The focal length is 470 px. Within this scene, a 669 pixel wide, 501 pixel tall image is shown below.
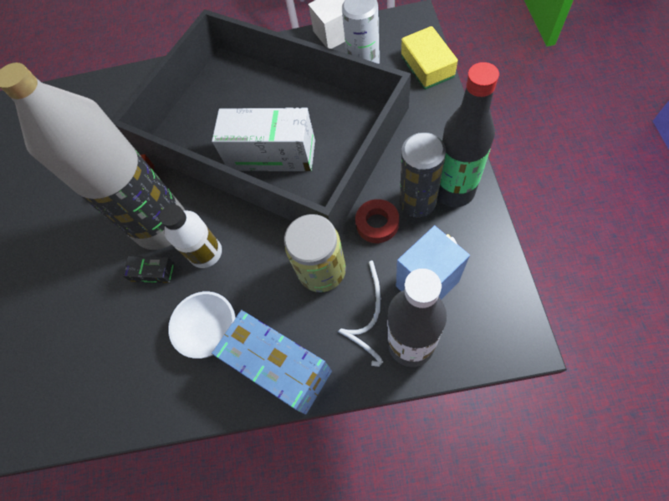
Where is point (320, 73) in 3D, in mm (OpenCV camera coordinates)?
(-23, -294, 778)

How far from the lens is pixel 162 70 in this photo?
0.75 meters

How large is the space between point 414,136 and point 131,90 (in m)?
0.55

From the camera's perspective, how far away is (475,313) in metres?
0.61

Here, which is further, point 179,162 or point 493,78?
point 179,162

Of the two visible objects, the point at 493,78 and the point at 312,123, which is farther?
the point at 312,123

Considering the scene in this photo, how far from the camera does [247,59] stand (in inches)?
32.90

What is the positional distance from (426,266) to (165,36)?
2.12 meters

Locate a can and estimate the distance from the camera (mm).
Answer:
(421, 174), 570 mm

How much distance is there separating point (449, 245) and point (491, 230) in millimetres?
136

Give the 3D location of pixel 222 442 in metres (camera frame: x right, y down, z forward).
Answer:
(-0.343, 0.590, 1.437)

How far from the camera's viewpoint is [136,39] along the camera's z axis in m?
2.19

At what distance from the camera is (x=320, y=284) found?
0.61 metres

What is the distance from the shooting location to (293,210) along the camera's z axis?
2.163 feet

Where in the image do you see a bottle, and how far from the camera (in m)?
[468, 138], 0.541 m

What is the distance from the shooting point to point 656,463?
4.244 feet

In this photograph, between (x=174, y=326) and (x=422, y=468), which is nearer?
(x=174, y=326)

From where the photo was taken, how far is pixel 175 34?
2178mm

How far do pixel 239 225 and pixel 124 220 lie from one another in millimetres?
161
